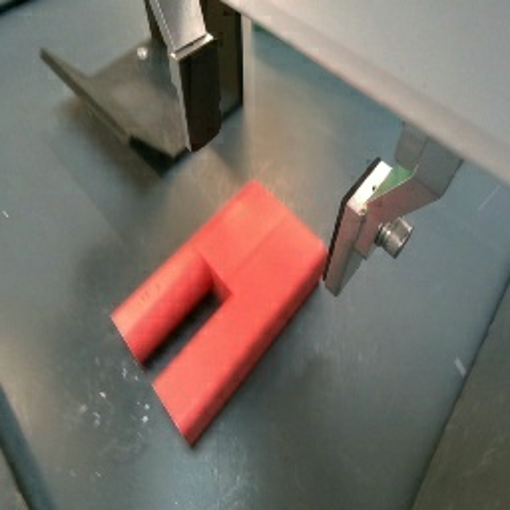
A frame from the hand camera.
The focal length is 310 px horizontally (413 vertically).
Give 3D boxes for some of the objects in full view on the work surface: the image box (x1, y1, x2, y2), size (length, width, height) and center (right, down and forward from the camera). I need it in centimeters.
red U-shaped block: [112, 181, 327, 444]; [9.9, 6.1, 2.4]; [-1.5, 1.8, 16.9] cm

